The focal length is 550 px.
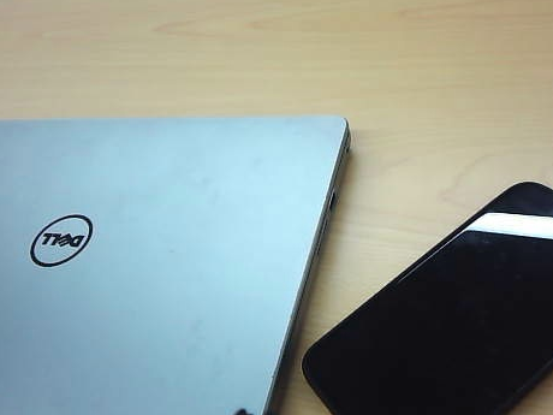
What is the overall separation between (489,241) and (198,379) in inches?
6.27

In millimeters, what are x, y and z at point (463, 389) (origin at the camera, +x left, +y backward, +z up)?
(-80, -228, -78)

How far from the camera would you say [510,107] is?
351 millimetres

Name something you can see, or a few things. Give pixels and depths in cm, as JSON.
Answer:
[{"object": "phone", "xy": [482, 325], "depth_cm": 24.4}]

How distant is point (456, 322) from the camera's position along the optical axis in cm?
24.9

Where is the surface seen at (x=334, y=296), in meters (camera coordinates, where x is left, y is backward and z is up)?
(-0.031, -0.291, -0.048)

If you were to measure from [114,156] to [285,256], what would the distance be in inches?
6.49

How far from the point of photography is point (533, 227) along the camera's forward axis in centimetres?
27.2

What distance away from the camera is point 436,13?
44.5 centimetres

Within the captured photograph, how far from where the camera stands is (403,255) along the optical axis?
29.6 centimetres

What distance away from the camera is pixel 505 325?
24.1 cm

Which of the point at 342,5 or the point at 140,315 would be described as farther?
the point at 342,5

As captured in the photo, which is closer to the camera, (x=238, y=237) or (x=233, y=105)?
(x=238, y=237)

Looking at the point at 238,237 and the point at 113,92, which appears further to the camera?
the point at 113,92

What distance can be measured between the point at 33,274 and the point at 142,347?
3.89 inches

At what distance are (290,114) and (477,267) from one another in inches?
7.61

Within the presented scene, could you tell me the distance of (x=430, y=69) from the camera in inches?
15.72

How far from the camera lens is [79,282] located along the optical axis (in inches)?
12.55
